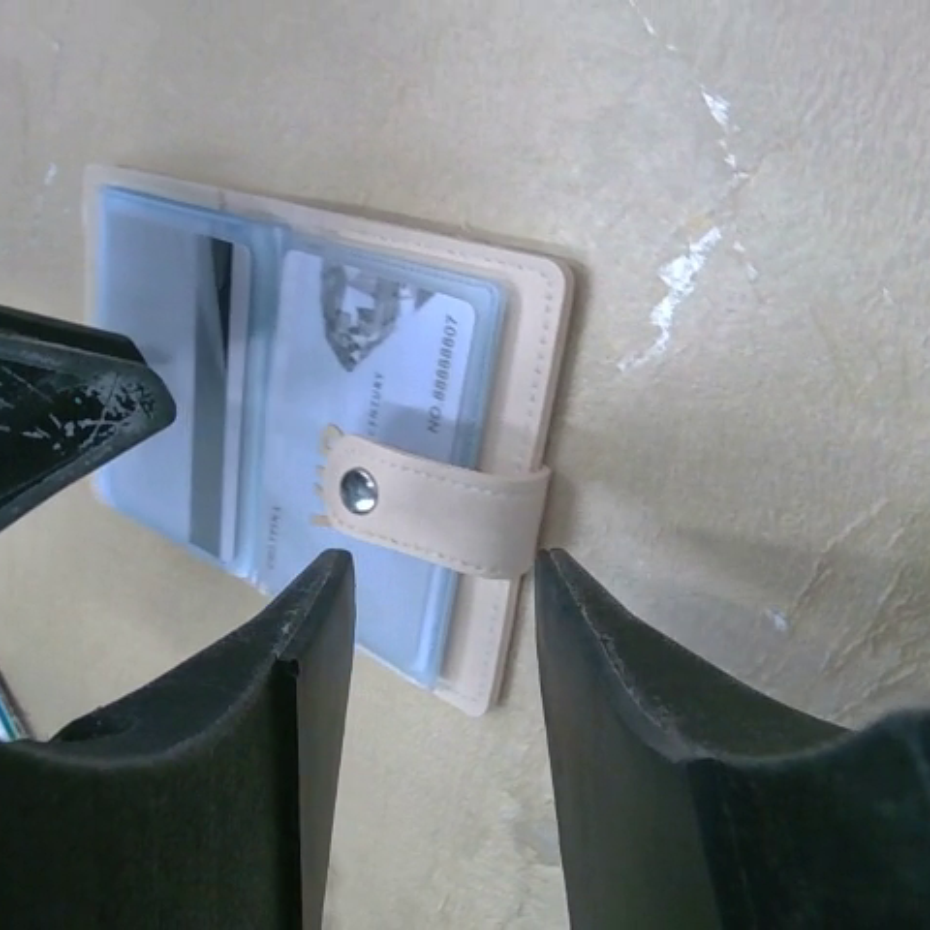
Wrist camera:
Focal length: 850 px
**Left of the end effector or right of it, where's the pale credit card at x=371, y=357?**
Left

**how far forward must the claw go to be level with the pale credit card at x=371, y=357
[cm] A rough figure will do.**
6 centimetres

